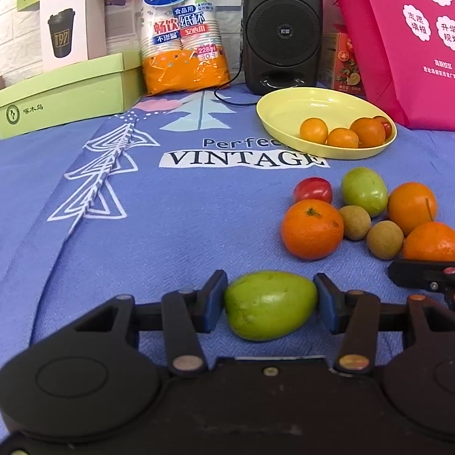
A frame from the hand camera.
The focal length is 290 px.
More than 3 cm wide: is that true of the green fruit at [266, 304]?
yes

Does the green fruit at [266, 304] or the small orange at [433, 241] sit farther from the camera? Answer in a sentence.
Ranking the green fruit at [266, 304] and the small orange at [433, 241] by depth, the farther comes out as the small orange.

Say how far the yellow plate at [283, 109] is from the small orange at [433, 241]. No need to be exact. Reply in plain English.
Straight-line distance, the yellow plate at [283, 109] to the small orange at [433, 241]: 29 cm.

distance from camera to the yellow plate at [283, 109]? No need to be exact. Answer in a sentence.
The distance from the camera to the yellow plate at [283, 109] is 38 cm.

